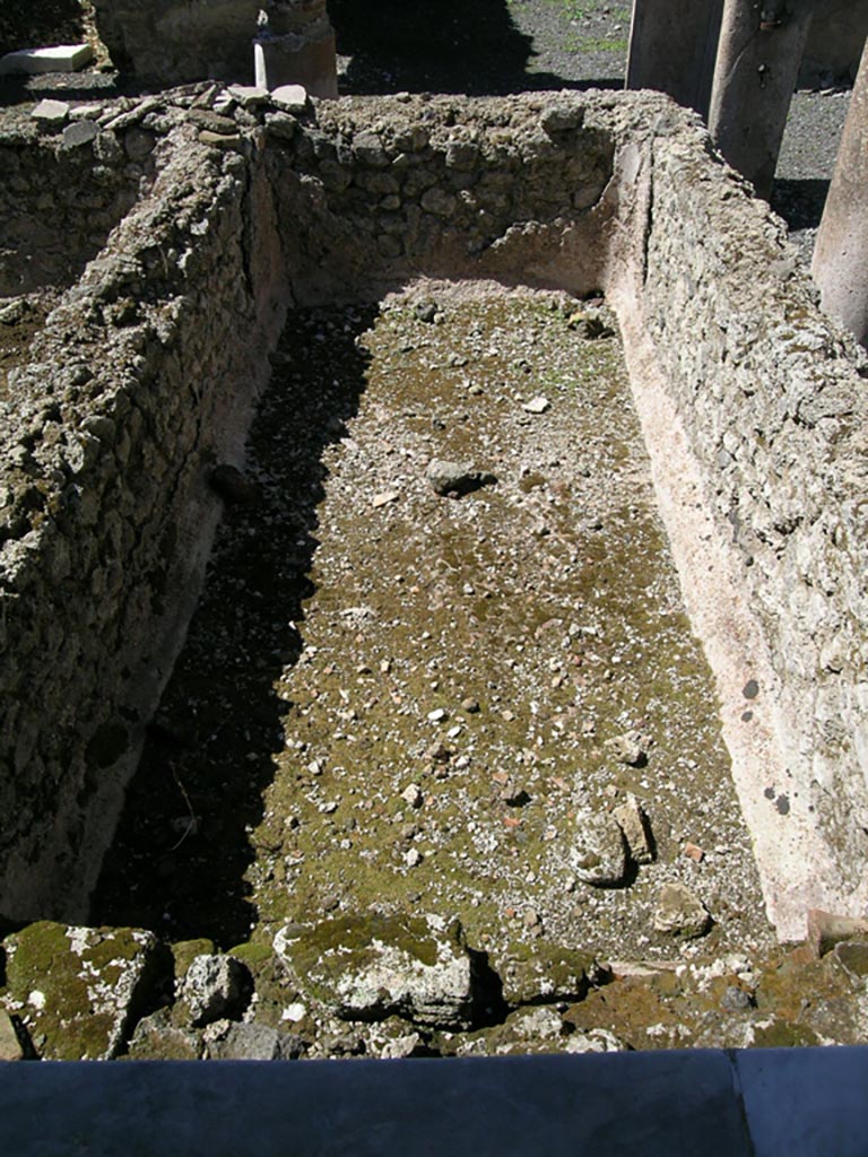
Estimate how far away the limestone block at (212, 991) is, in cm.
118.0
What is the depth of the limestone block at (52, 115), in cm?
390.0
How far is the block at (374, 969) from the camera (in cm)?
118.0
